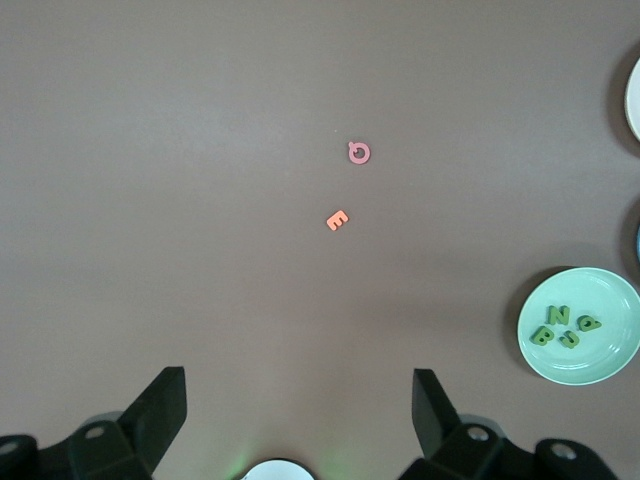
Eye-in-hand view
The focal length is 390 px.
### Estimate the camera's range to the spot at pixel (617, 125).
Around 59.3 cm.

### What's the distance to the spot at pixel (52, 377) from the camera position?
Around 69.9 cm.

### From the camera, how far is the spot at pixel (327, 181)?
Around 62.5 cm.

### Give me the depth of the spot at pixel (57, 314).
Around 68.0 cm.

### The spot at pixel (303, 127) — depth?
Around 61.4 cm.

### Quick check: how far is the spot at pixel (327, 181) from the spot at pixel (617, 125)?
Around 45.6 cm.

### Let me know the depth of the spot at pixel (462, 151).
Around 60.9 cm.

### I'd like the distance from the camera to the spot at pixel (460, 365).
Around 66.2 cm.

